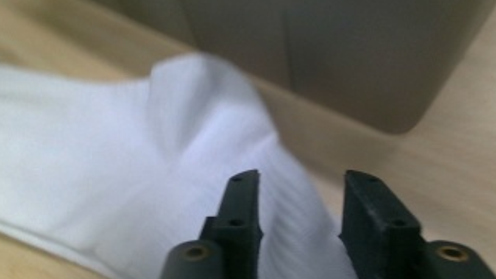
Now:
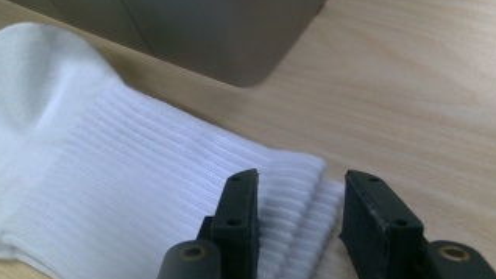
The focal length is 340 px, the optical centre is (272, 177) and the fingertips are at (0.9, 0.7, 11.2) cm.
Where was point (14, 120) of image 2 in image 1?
[164, 144]
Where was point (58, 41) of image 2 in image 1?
[223, 80]
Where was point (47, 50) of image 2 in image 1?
[210, 86]
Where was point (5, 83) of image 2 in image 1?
[168, 106]
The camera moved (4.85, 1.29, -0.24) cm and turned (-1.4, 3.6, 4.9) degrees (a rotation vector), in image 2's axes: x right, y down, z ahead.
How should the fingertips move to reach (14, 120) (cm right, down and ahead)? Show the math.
In image 1: (164, 144)
Lens distortion: small
With the camera's turn undone = (164, 144) rotated by (1.4, -3.6, -4.9) degrees = (137, 145)
Disparity in x = 137 - 14 = 123 px
Pixels from centre = 137 - 272 = -135 px
Depth = (focal length · move right - pixels from centre · move ahead) / disparity = (340 · 4.85 - (-135) · (-0.24)) / 123 = (1649 - 32.4) / 123 = 1616.6 / 123 = 13.1 cm
Right of the camera = (x - centre x) · depth / focal length = (14 - 272) · 13.1 / 340 = -9.9 cm
Down from the camera = (y - centre y) · depth / focal length = (120 - 177) · 13.1 / 340 = -2.2 cm
Offset = (right, down, depth) - fingertips = (-9.9, -2.2, 13.1) - (0.9, 0.7, 11.2) = (-10.8, -2.9, 1.9) cm
Between the fingers? no
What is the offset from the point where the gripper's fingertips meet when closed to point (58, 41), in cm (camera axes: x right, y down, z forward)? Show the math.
In image 1: (223, 80)
Lens distortion: small
With the camera's turn undone = (223, 80) rotated by (1.4, -3.6, -4.9) degrees = (192, 75)
Disparity in x = 192 - 58 = 134 px
Pixels from centre = 192 - 272 = -80 px
Depth = (focal length · move right - pixels from centre · move ahead) / disparity = (340 · 4.85 - (-80) · (-0.24)) / 134 = (1649 - 19.2) / 134 = 1629.8 / 134 = 12.2 cm
Right of the camera = (x - centre x) · depth / focal length = (58 - 272) · 12.2 / 340 = -7.7 cm
Down from the camera = (y - centre y) · depth / focal length = (41 - 177) · 12.2 / 340 = -4.9 cm
Offset = (right, down, depth) - fingertips = (-7.7, -4.9, 12.2) - (0.9, 0.7, 11.2) = (-8.6, -5.6, 1.0) cm
Between the fingers? no
